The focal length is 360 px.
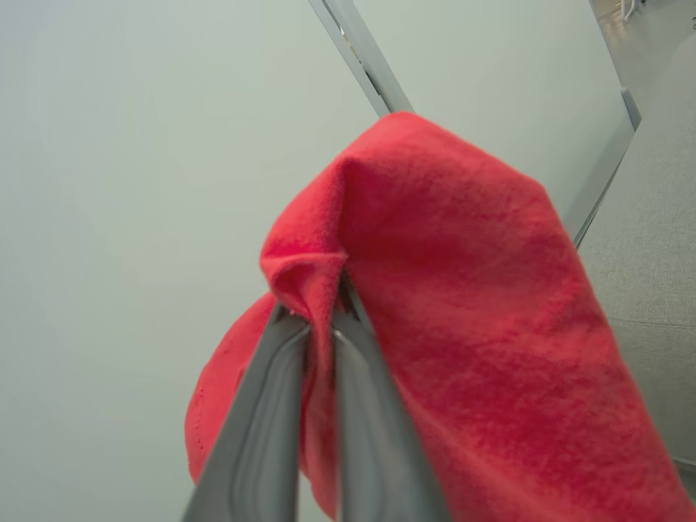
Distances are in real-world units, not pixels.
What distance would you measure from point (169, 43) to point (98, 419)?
1.616 feet

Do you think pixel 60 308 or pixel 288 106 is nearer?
pixel 60 308

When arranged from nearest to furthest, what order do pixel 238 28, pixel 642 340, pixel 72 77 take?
1. pixel 72 77
2. pixel 642 340
3. pixel 238 28

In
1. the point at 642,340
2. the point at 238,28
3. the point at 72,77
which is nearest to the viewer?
the point at 72,77

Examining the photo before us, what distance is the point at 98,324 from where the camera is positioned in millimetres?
393

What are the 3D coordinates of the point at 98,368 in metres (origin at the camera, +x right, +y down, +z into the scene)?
(-0.300, 0.132, 0.394)

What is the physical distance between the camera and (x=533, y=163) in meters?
0.927

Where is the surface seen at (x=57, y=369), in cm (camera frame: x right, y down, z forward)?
(-33.5, 12.7, 36.8)

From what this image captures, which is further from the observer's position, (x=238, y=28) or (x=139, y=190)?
(x=238, y=28)

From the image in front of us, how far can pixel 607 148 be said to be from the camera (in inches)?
45.93

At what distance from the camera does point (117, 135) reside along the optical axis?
0.402 metres

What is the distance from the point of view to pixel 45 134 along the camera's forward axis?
35.6 centimetres

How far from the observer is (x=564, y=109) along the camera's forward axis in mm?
1019

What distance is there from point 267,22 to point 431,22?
1.261 ft

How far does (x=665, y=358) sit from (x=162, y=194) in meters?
0.632

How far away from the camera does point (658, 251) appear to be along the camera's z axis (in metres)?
0.469

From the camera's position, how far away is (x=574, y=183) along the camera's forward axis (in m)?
1.040

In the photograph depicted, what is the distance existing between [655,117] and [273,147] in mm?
778

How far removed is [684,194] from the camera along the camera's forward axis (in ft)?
1.671

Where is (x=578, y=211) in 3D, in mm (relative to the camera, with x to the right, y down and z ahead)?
(649, -141, 1051)

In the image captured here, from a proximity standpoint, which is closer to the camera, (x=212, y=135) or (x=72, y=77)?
(x=72, y=77)

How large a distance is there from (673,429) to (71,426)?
72.6cm

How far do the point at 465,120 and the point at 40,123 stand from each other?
30.00 inches
